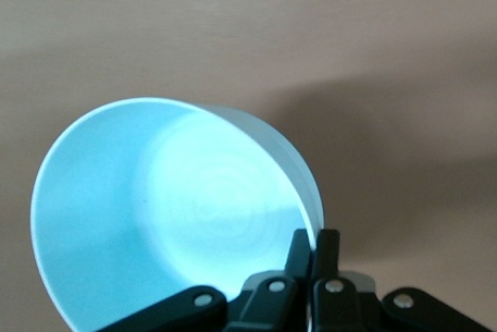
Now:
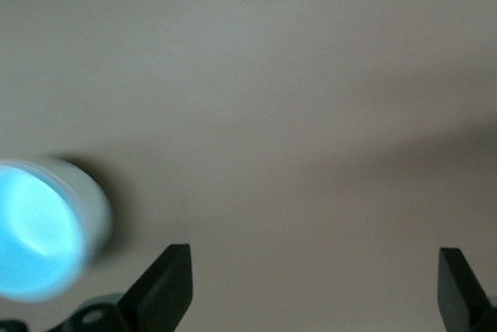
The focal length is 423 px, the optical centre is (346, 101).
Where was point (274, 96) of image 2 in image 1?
[131, 85]
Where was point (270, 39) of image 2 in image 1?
[126, 3]
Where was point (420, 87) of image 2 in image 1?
[335, 93]
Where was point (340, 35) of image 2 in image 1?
[224, 5]
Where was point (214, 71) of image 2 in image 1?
[51, 42]
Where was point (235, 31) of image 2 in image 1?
out of view
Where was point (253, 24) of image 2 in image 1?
out of view
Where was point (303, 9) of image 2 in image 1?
out of view
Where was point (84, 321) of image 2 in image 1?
on the gripper
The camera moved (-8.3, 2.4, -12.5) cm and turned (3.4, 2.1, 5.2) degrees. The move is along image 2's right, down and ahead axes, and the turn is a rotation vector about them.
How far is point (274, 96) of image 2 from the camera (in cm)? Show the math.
Match in image 1: (131, 85)
Lens distortion: small
Without the rotation = (131, 85) rotated by (-3.4, -2.1, -5.2) degrees = (111, 131)
Shift in x = 111 - 274 = -163 px
Pixels from centre = 111 - 346 = -235 px
Depth = (focal length · move right - pixels from centre · move ahead) / shift = (423 · (-8.3) - (-235) · (-12.5)) / (-163) = (-3510.9 - 2937.5) / (-163) = -6448.4 / (-163) = 39.6 cm
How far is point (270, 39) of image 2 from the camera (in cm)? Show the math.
Match in image 1: (126, 3)
Lens distortion: small
Without the rotation = (126, 3) rotated by (-3.4, -2.1, -5.2) degrees = (101, 49)
Shift in x = 101 - 270 = -169 px
Pixels from centre = 101 - 346 = -245 px
Depth = (focal length · move right - pixels from centre · move ahead) / shift = (423 · (-8.3) - (-245) · (-12.5)) / (-169) = (-3510.9 - 3062.5) / (-169) = -6573.4 / (-169) = 38.9 cm
